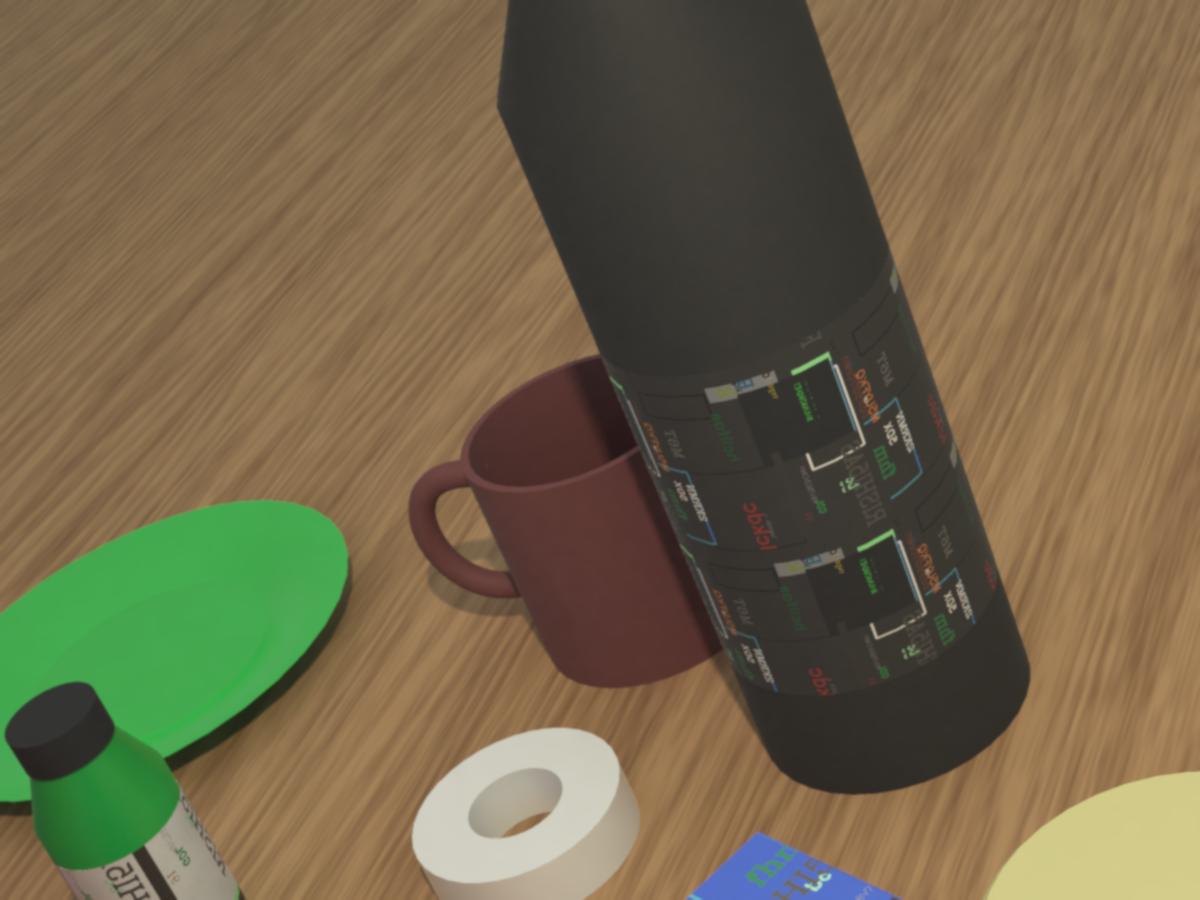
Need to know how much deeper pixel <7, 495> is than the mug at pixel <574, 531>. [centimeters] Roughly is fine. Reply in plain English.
It's 35 cm deeper.
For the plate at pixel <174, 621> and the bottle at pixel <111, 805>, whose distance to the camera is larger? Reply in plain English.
the plate
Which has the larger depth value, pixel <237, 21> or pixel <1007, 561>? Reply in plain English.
pixel <237, 21>
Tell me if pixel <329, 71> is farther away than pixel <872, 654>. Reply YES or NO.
YES
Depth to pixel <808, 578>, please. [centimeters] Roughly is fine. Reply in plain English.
About 65 cm.
